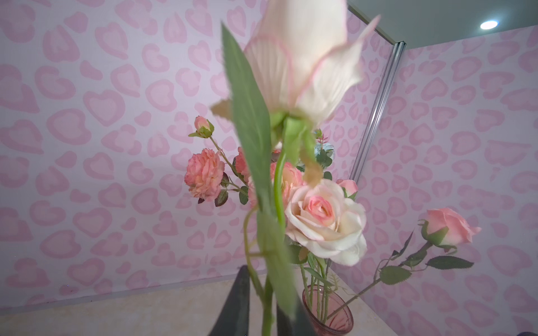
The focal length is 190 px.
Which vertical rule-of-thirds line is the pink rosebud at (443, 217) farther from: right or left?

left

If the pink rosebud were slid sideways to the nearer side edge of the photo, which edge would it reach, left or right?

right

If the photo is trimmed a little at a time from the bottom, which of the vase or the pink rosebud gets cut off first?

the vase

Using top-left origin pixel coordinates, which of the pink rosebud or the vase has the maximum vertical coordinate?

the vase

